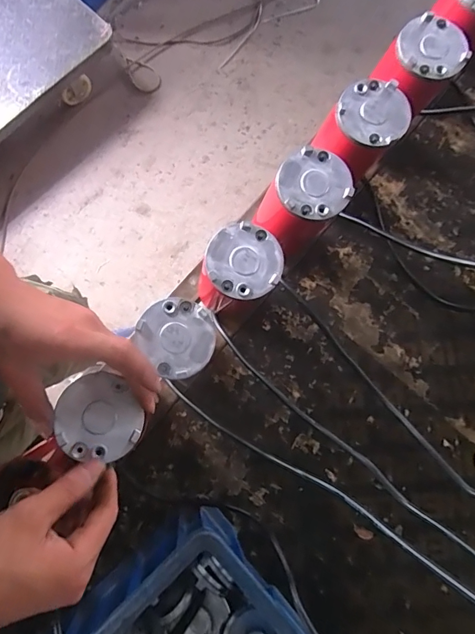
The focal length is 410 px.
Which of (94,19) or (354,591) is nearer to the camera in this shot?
(354,591)

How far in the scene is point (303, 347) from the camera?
22.53 inches

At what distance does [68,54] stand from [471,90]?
1.185 m

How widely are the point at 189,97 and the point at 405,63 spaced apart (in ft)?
4.005

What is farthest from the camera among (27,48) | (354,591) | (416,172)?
(27,48)

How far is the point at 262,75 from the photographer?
1527 millimetres

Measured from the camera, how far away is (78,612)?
0.480 metres

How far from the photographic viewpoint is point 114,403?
0.350 m

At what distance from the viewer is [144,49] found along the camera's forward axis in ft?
4.846

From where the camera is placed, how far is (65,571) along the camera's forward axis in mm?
270

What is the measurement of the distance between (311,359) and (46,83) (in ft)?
4.205

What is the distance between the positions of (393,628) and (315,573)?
4.36 inches

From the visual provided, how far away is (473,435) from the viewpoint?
0.590 metres

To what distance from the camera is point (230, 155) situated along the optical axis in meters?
1.486

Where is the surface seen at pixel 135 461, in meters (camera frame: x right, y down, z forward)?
(-0.137, 0.181, 0.524)

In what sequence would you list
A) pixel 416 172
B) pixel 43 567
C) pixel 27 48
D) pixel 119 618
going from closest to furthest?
pixel 43 567 < pixel 119 618 < pixel 416 172 < pixel 27 48

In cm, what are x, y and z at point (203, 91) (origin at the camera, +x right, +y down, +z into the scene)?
(-14.1, -85.8, 146.8)

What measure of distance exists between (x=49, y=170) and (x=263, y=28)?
1.011 m

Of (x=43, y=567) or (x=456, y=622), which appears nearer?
(x=43, y=567)

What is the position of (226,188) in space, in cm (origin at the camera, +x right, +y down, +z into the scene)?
(-5.4, -48.4, 147.5)

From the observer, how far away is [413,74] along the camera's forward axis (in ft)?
1.482

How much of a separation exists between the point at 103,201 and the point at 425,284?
3.789ft

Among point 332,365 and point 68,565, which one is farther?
point 332,365
